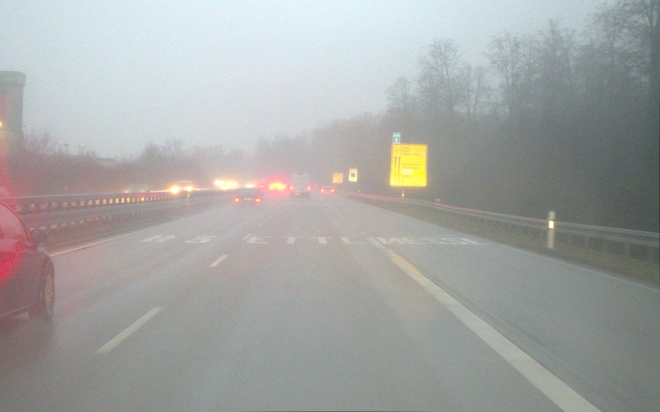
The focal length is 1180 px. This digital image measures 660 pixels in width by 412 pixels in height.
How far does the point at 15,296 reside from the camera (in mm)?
11324

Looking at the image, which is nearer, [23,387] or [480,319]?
[23,387]

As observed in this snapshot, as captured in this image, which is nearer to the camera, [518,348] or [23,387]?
[23,387]

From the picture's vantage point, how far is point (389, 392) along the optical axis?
8710mm

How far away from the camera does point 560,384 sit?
8.90 m

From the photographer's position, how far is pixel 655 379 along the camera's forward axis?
9.67 m

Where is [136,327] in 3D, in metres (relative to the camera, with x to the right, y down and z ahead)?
(-1.96, 1.28, 12.04)

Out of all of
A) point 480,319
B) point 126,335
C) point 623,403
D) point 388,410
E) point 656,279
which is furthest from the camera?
point 656,279

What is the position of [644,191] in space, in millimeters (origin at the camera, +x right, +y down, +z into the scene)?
(10681, -340, 39757)

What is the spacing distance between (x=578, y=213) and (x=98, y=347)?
67.1 ft

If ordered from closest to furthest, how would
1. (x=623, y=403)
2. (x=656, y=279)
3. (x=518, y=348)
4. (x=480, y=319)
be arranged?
(x=623, y=403)
(x=518, y=348)
(x=480, y=319)
(x=656, y=279)

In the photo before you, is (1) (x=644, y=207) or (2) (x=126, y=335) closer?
(2) (x=126, y=335)

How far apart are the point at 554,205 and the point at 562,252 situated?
1215 millimetres

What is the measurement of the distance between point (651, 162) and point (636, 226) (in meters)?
24.1

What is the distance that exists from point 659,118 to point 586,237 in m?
34.2

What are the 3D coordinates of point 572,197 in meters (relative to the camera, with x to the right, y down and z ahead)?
(6.18, -0.10, 29.75)

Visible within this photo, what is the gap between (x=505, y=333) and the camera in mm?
12051

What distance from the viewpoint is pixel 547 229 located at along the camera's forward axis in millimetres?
29911

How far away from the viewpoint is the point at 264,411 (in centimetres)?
801

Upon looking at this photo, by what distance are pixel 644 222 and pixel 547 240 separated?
10.3 meters

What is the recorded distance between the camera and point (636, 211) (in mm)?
39706

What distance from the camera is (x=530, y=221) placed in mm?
29895

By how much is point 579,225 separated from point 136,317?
60.2ft
